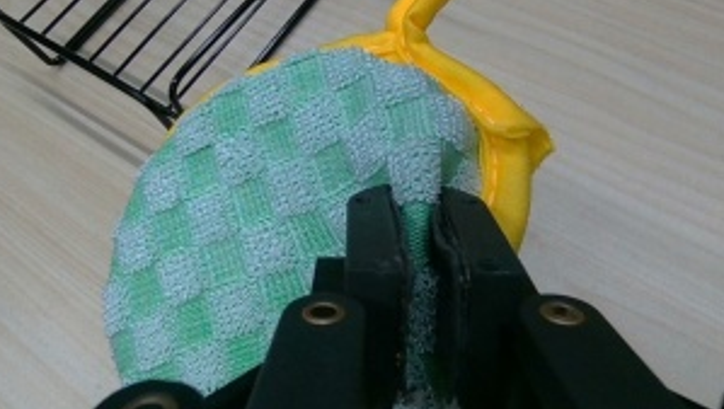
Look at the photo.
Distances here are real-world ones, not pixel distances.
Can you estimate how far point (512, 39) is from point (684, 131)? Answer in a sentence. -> The distance of point (684, 131) from point (512, 39) is about 9.2 centimetres.
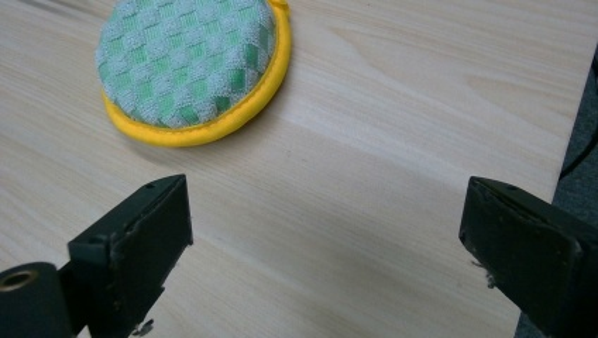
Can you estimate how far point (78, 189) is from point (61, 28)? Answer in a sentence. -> The distance of point (61, 28) from point (78, 189) is about 13.0 centimetres.
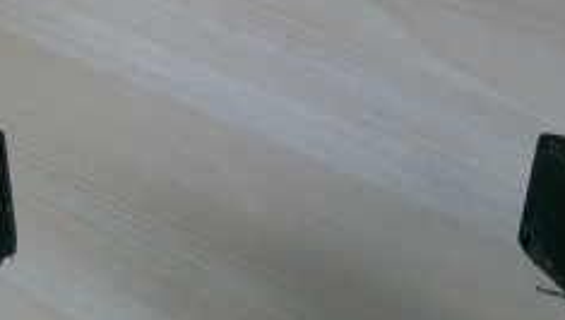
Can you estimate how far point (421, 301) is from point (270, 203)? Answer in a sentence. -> The distance of point (270, 203) from point (421, 301) is about 5.4 centimetres.
